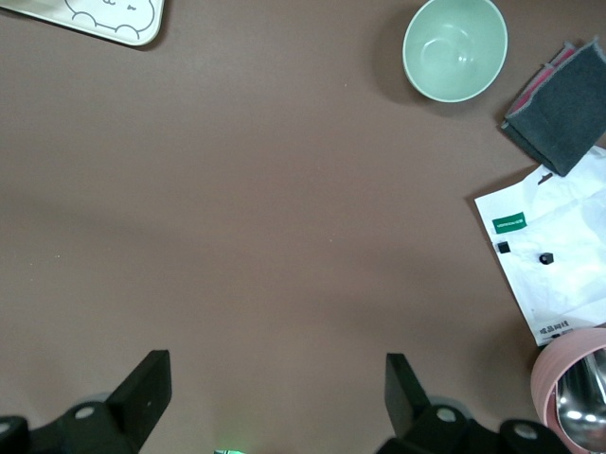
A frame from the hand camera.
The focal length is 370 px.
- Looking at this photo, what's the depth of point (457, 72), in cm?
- around 46.6 centimeters
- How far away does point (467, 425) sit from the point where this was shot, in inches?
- around 4.0 inches
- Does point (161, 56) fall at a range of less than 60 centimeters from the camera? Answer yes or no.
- yes
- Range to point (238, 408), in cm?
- around 60.9 centimeters
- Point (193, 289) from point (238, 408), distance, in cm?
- around 22.0 centimeters
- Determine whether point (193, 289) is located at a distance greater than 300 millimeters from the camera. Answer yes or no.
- yes
